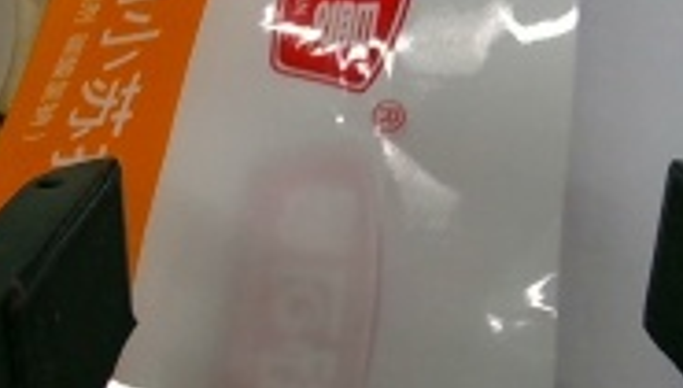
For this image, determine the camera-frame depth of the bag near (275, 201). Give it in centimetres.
approximately 12.0 centimetres
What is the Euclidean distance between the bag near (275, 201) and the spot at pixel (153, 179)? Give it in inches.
approximately 0.8 inches
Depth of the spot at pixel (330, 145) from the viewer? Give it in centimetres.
approximately 12.1 centimetres
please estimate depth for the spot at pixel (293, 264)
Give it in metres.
approximately 0.118 metres
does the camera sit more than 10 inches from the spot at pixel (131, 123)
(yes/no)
no
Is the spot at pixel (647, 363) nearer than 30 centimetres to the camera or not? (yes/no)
yes
